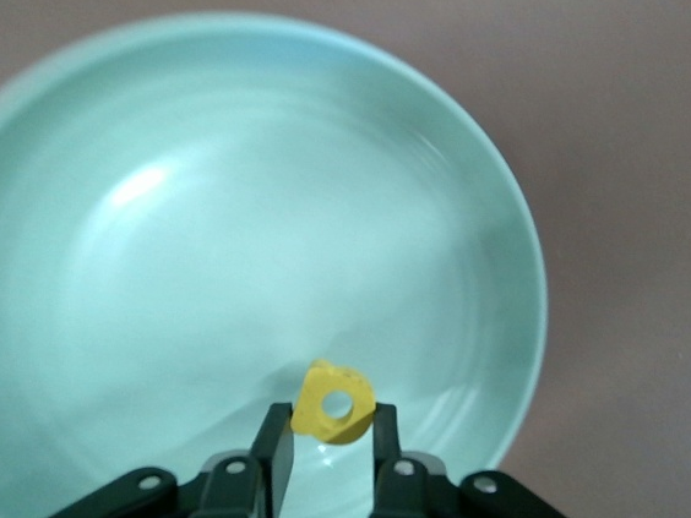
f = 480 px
Question: Guess how far the spot at column 415, row 342 is from the lens.
Answer: 0.186 meters

Question: the spot at column 573, row 513 vs the spot at column 302, row 276, which is further away
Answer: the spot at column 573, row 513

Question: Give me the range from the camera to the spot at column 446, row 138.
Answer: 0.155 meters

Question: Depth ordering question: the green plate near column 217, row 236 in front of the spot at column 260, row 30 relative to the camera?
Answer: no

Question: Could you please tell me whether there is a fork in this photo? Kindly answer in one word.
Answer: No

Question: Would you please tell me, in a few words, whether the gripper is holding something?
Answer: Yes, it is.

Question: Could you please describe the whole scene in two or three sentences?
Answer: A black two-fingered gripper holds a small yellow piece with a round hole through it. Behind it is a shiny, pale blue-green round dish, which is otherwise empty. The dish rests on a plain brownish surface.

